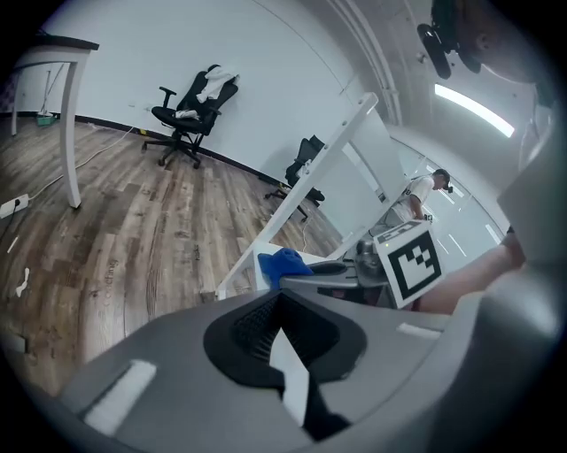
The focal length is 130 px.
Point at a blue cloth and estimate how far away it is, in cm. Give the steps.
Position in the image: (286, 262)
Endpoints: (264, 273), (300, 257)
Size in pixels = √((300 − 264)² + (273 − 257)²) = 39 px
Physical size ≈ 5.9 cm
Depth = focal length × physical size / size in pixels = 130 × 5.9 / 39 = 19.7 cm
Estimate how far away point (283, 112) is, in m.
1.623
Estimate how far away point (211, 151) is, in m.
1.646
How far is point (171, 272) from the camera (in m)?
0.494
